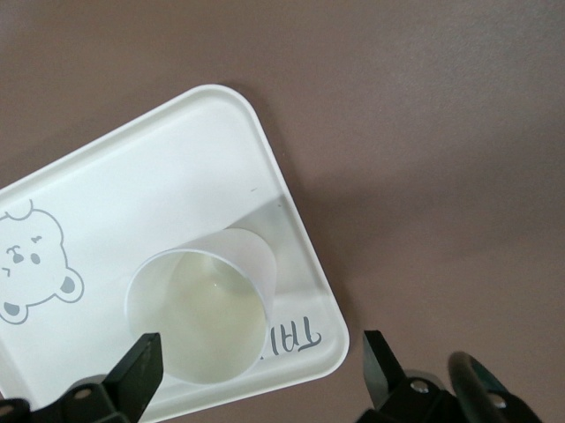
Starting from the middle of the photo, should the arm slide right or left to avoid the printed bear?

right

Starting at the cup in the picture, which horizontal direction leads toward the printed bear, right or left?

left

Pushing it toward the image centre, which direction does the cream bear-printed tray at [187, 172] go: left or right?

right

